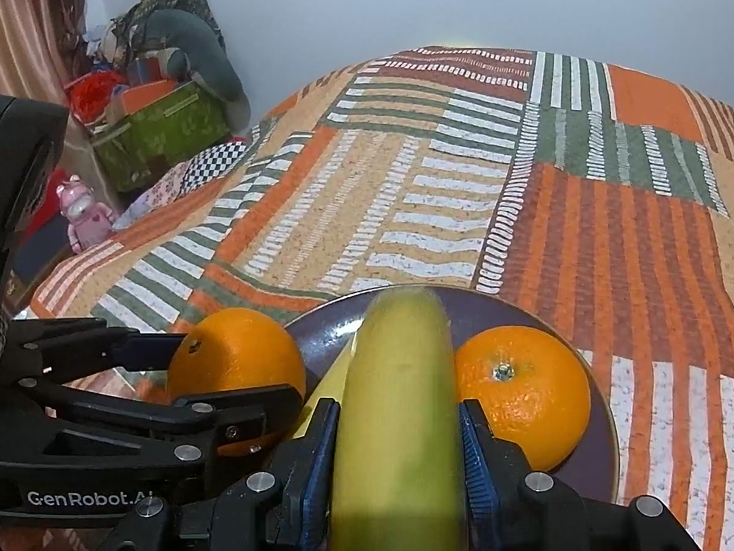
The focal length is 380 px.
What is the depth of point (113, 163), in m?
1.091
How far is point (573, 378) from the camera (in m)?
0.125
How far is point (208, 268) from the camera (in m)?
0.251
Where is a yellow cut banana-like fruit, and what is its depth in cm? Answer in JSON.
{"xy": [397, 525], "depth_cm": 7.6}
